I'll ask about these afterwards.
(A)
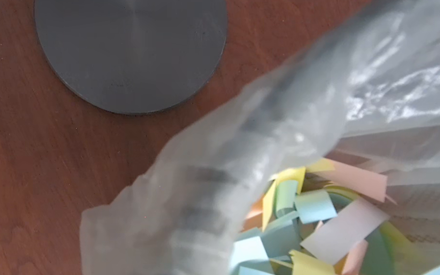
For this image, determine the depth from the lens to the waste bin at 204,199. 6.1 cm.
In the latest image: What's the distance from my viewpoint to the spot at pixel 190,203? Approximately 6.1 cm.
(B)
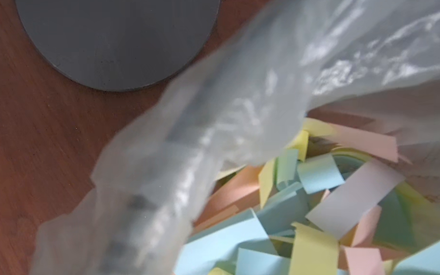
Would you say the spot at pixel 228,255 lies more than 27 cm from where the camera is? No.
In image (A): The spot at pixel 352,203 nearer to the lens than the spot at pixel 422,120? No.
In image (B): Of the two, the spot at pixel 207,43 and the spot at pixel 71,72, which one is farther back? The spot at pixel 207,43 is further.
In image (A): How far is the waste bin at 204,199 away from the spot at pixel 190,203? My estimate is 0.3 cm.
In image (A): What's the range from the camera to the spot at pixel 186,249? About 5.9 cm from the camera.
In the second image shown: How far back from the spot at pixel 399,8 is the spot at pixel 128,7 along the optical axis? 22.1 cm more distance.
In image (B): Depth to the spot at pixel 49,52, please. 27.6 cm from the camera.
